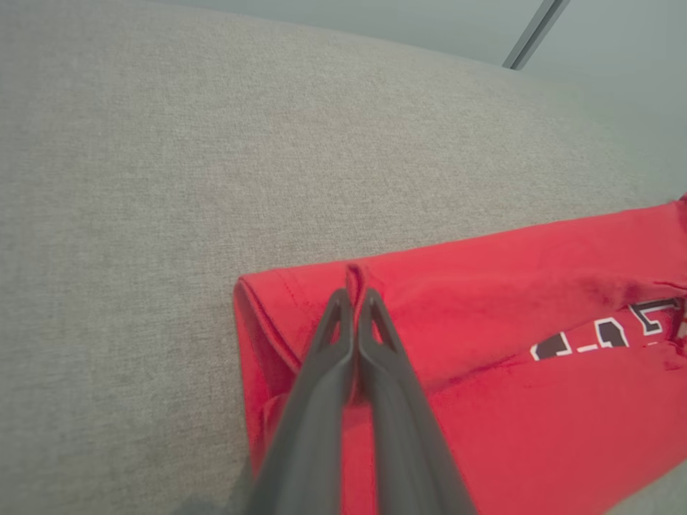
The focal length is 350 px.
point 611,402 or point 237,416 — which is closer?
point 237,416

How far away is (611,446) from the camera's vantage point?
0.164 metres

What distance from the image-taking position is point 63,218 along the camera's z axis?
0.153m

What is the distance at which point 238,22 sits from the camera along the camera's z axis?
274 millimetres

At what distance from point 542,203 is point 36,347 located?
0.966ft

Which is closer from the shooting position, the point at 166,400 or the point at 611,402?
the point at 166,400

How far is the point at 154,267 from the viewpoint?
0.499 feet

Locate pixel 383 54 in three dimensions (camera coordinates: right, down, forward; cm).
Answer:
(3.6, -18.5, 31.3)

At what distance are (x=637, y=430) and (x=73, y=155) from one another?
0.314 meters

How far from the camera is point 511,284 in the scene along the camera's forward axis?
0.184 meters

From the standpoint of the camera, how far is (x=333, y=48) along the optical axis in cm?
29.4

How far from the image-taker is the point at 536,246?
21.2 centimetres

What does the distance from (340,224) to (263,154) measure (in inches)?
2.39

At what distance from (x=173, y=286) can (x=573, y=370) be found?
0.200 metres

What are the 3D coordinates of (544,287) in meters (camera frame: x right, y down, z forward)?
(0.111, 0.017, 0.190)

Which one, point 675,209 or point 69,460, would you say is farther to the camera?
point 675,209

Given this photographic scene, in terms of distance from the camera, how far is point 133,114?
0.193 meters
